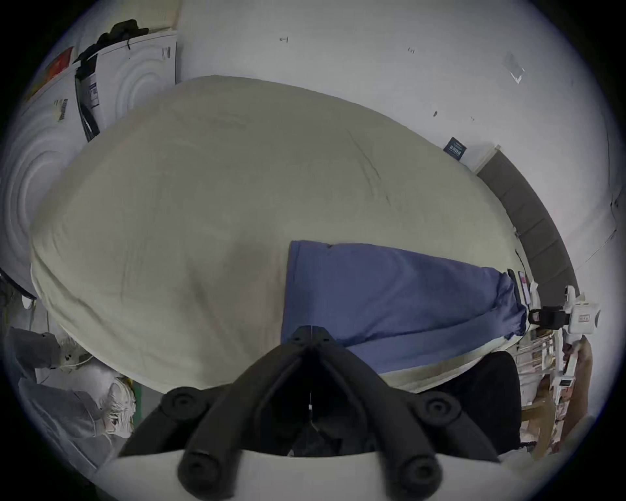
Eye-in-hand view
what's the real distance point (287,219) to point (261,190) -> About 0.061 m, straight-line.
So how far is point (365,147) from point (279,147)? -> Straight line: 0.247 m.
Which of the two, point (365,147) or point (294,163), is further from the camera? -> Point (365,147), I'd say.
